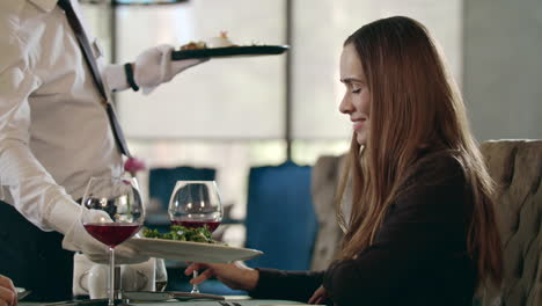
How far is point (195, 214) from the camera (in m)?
2.451
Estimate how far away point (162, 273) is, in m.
2.498
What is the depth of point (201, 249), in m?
2.156
